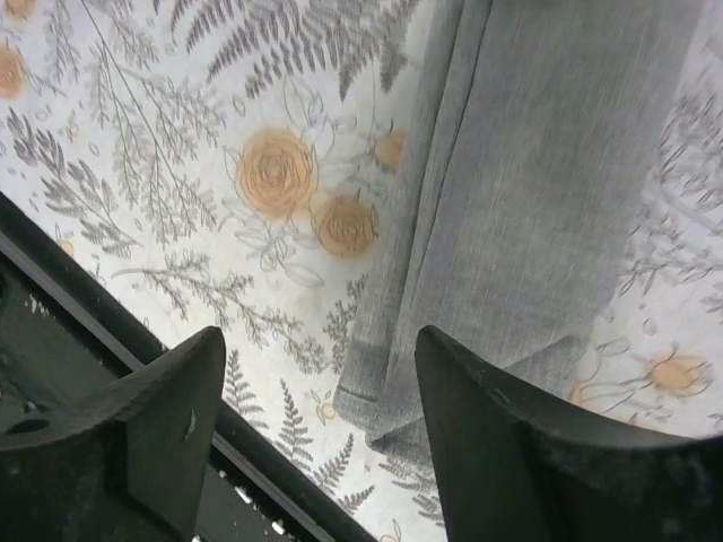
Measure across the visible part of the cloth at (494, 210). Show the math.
Real size: about 9.0 cm
Edge pixels: (398, 181), (623, 251)
Size in pixels = sqrt((623 - 398)^2 + (251 - 181)^2) = 236 px
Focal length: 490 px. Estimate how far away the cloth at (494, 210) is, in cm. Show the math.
Distance from the camera = focal length * real size / size in pixels = 490 * 9.0 / 236 = 18.7 cm
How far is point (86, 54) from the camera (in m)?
0.25
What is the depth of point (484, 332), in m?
0.20
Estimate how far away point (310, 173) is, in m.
0.22
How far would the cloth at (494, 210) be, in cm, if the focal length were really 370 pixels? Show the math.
Distance from the camera = focal length * real size / size in pixels = 370 * 9.0 / 236 = 14.1 cm
